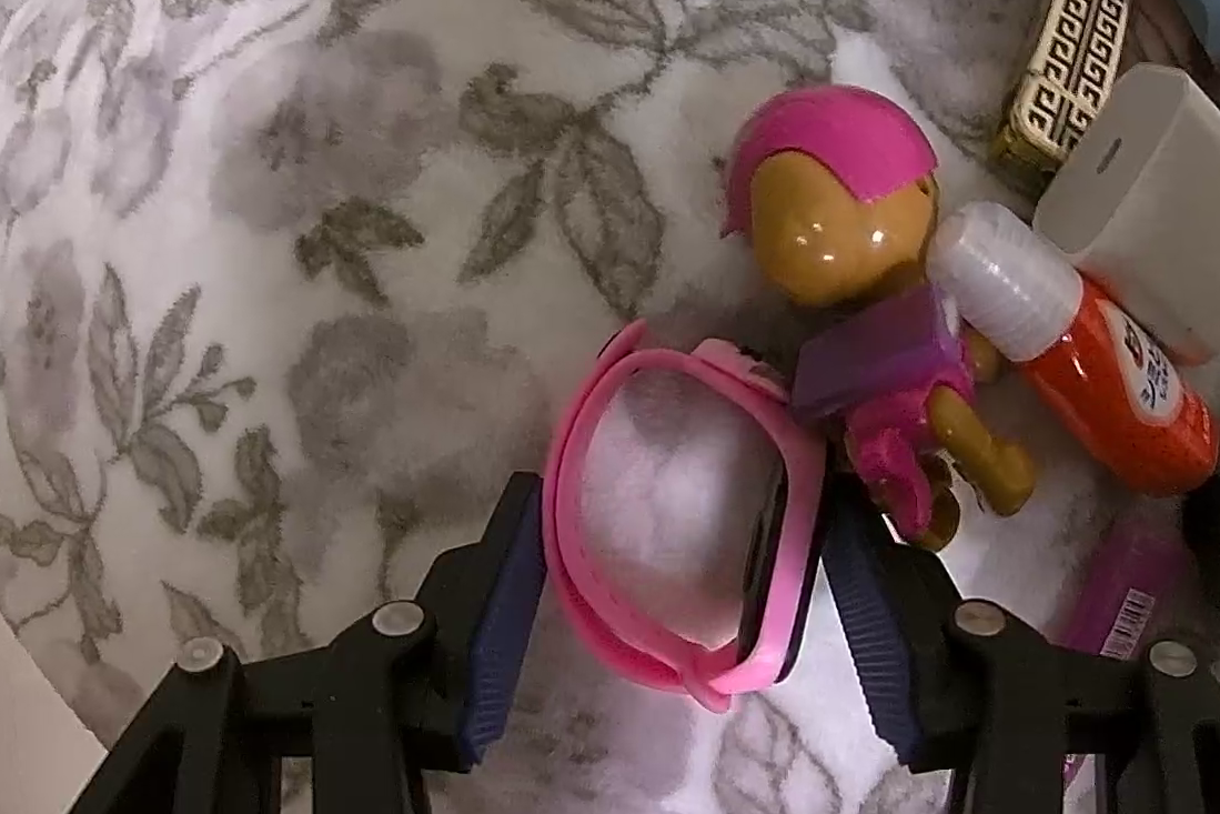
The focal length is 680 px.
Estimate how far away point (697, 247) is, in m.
0.135
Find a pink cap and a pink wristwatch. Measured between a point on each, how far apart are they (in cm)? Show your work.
Pink cap: at (846, 126), depth ≈ 10.1 cm
Pink wristwatch: at (624, 637), depth ≈ 10.7 cm
Difference in the image plane ≈ 9.2 cm
Depth difference = 10.7 - 10.1 = 0.6 cm
Total distance = √(difference in the image plane² + depth difference²) = √(9.2² + 0.6²) = 9.2 cm
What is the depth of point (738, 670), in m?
0.103
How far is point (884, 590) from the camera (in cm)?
8.4
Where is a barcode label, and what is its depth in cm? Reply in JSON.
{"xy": [1136, 612], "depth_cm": 10.4}
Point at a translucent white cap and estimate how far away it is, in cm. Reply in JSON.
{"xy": [1012, 287], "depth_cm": 10.0}
